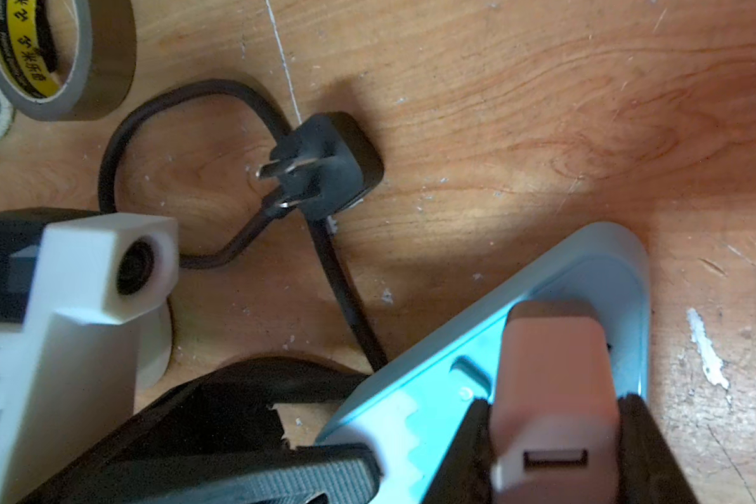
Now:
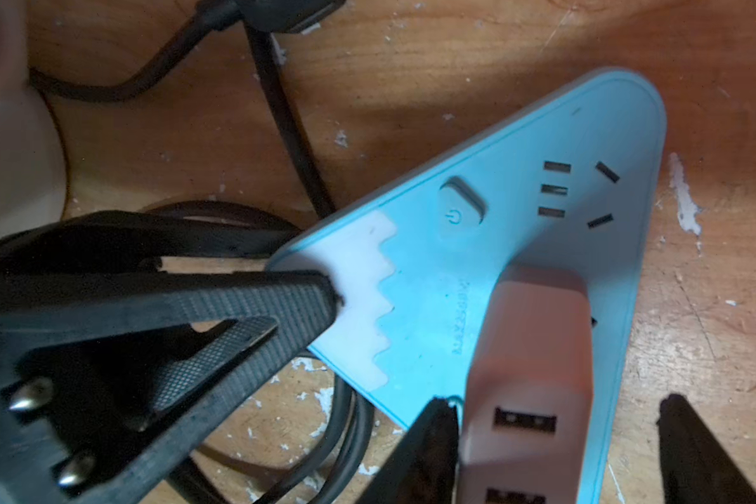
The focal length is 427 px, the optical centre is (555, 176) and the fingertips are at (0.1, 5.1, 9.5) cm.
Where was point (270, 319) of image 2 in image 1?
[322, 495]
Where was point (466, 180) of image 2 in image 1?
[471, 360]
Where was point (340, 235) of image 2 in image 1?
[375, 411]
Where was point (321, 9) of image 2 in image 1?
[361, 192]
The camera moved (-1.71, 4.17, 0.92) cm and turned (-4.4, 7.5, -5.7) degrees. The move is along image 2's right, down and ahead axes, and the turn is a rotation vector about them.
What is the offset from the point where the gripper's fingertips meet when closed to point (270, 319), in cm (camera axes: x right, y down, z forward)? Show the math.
Same point in image 1: (322, 495)
Lens distortion: small, but non-square pixels can throw off triangulation
Depth by eye ≈ 12.2 cm
Right of the camera ≈ -8.2 cm
Down from the camera ≈ 3.8 cm
From the fingertips = (right, down, depth) − fingertips = (-8.2, 3.8, 12.2) − (0.1, 5.1, 9.5) = (-8.3, -1.3, 2.7) cm
Would closing now pinch that exact spot? no
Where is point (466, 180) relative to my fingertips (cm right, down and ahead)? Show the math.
Same point in image 1: (471, 360)
Lens distortion: small, but non-square pixels can throw off triangulation
Depth by eye ≈ 12.2 cm
Right of the camera = (x − centre x) × depth / focal length = (466 − 555) × 12.2 / 427 = -2.5 cm
Down from the camera = (y − centre y) × depth / focal length = (180 − 176) × 12.2 / 427 = 0.1 cm
From the fingertips = (right, down, depth) − fingertips = (-2.5, 0.1, 12.2) − (0.1, 5.1, 9.5) = (-2.6, -5.0, 2.7) cm
Would closing now pinch that exact spot? no
